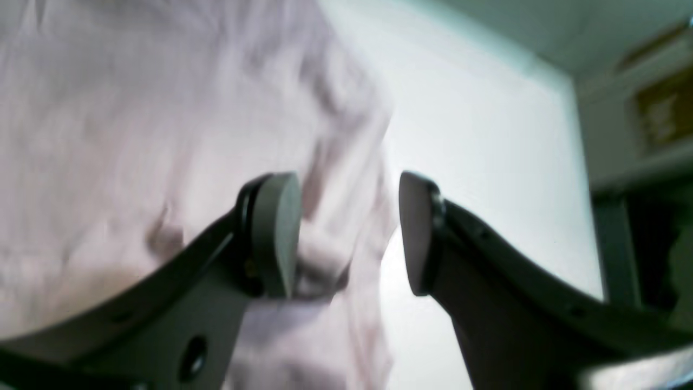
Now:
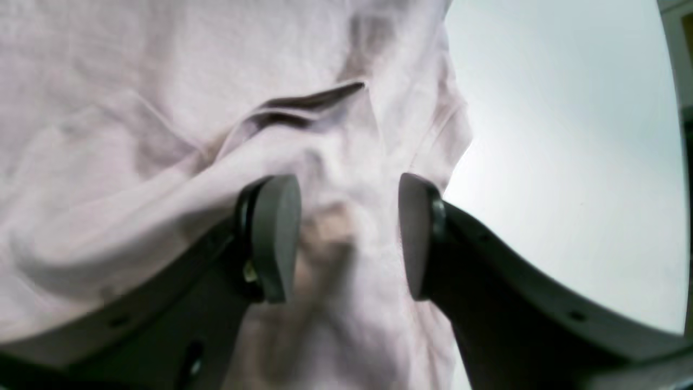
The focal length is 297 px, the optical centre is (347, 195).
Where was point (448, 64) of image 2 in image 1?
[384, 173]
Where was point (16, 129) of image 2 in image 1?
[84, 223]
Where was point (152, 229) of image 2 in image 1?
hidden
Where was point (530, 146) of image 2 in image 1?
hidden
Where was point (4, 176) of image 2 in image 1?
[72, 255]
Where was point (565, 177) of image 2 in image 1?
hidden
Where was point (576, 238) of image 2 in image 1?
hidden
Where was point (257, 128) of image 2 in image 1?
hidden
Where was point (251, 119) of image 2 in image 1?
hidden
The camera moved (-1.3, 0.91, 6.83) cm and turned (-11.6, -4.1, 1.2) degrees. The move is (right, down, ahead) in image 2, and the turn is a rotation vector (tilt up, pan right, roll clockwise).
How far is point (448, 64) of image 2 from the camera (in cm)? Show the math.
Match in image 1: (384, 173)
Lens distortion: small
Without the rotation = (384, 173) rotated by (11.6, 4.1, -1.2) degrees = (407, 109)
Shift in y = 109 - 64 = 45 px
Pixels from centre = 109 - 195 = -86 px
Depth = (focal length × move down - pixels from centre × move ahead) / shift = (297 × 0.91 - (-86) × 6.83) / 45 = (270.27 - (-587.38)) / 45 = 857.65 / 45 = 19.1 cm
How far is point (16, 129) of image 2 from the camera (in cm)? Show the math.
Match in image 1: (84, 223)
Lens distortion: too large to triangulate
Depth ≈ 10.8 cm
